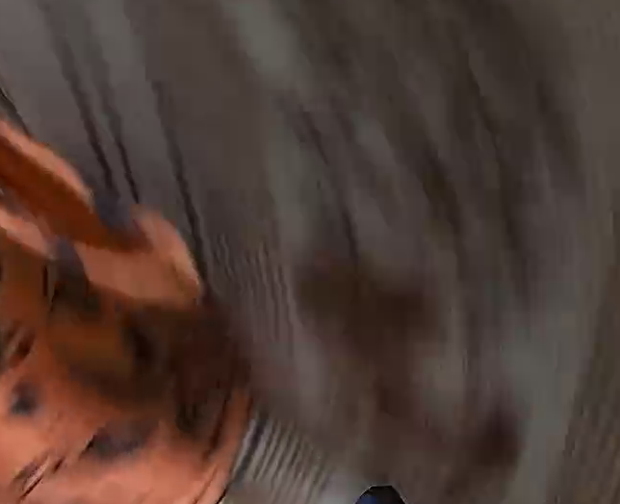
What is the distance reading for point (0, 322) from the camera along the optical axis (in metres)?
0.211

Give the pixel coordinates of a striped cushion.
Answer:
(387, 83)

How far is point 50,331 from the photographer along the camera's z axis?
0.639ft

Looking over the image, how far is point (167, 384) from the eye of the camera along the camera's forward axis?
0.618ft

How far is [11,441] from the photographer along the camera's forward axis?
197mm

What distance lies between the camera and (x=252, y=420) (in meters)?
0.185

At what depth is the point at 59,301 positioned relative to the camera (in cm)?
18.7

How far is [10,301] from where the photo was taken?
20.2cm
